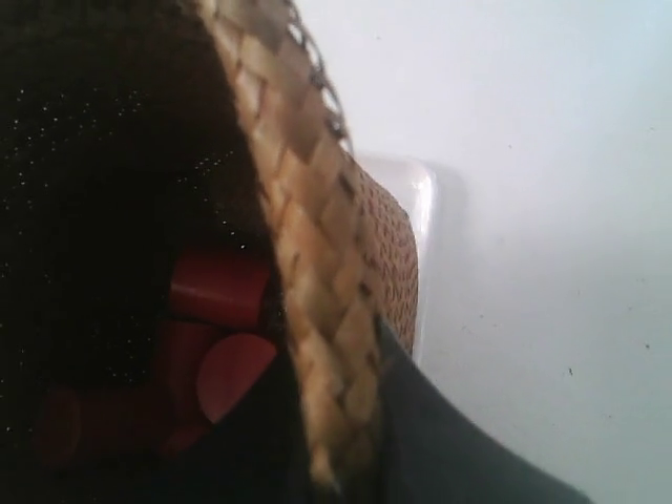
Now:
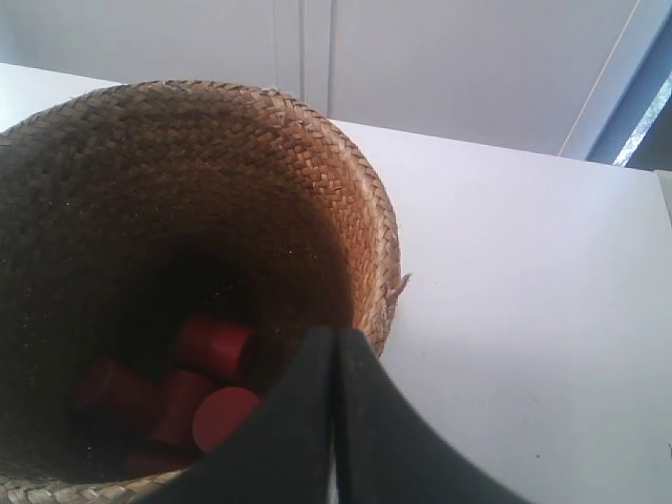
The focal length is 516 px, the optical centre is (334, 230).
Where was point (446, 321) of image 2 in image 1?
[524, 215]
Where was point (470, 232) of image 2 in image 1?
[551, 90]
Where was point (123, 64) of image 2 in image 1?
out of view
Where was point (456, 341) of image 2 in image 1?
[537, 239]
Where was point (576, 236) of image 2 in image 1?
out of view
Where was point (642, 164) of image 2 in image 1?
out of view
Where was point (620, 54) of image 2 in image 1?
out of view
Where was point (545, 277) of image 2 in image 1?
[651, 143]
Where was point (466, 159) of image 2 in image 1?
out of view
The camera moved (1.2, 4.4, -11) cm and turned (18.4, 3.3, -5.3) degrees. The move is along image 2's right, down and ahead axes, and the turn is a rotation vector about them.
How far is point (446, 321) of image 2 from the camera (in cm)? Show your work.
Match in image 1: (524, 215)
Lens distortion: small
Corrected for the turn = (524, 215) rotated by (-18.4, -3.3, 5.3) degrees = (492, 401)
Parallax in y = 401 - 321 = 80 px
Pixels from centre = 401 - 230 = 171 px
Depth = (focal length · move down - pixels from centre · move ahead) / parallax = (516 · 4.4 - 171 · (-11)) / 80 = (2270.4 - (-1881)) / 80 = 4151.4 / 80 = 51.9 cm
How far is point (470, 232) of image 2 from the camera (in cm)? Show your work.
Match in image 1: (551, 90)
Lens distortion: small
Corrected for the turn = (551, 90) rotated by (-18.4, -3.3, 5.3) degrees = (515, 278)
Parallax in y = 278 - 232 = 46 px
Pixels from centre = 278 - 230 = 48 px
Depth = (focal length · move down - pixels from centre · move ahead) / parallax = (516 · 4.4 - 48 · (-11)) / 46 = (2270.4 - (-528)) / 46 = 2798.4 / 46 = 60.8 cm
